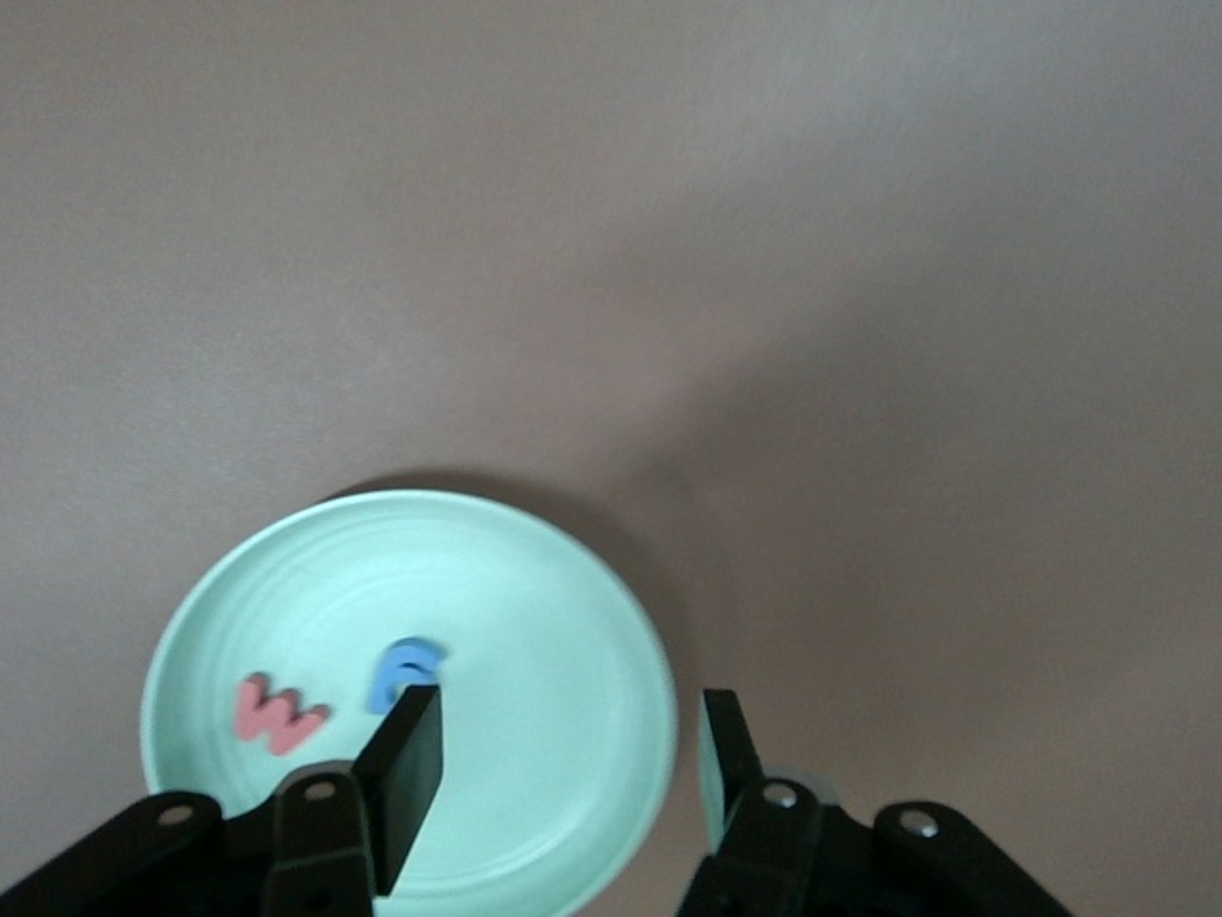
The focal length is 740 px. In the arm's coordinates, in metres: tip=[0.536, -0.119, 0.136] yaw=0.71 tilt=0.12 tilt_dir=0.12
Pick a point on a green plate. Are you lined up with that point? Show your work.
Green plate: at (516, 612)
Spot straight below the gripper: (558, 574)
Offset right in the picture ≈ -0.016 m
Offset up in the picture ≈ -0.018 m
Picture right, in the arm's axes = (cos(yaw), sin(yaw)) = (cos(0.71), sin(0.71)) = (0.758, 0.652)
Picture up, in the arm's axes = (-sin(yaw), cos(yaw)) = (-0.652, 0.758)
Move = offset right × picture right + offset up × picture up = -0.016 × (0.758, 0.652) + (-0.018) × (-0.652, 0.758) = (0.000, -0.024) m
Goal = tip + move = (0.536, -0.119) + (0.000, -0.024) = (0.536, -0.143) m
Distance to move = √(0.000² + (-0.024)²) = 0.024 m
Lined up (within 0.02 m)? 0.024 ≥ 0.02, so no
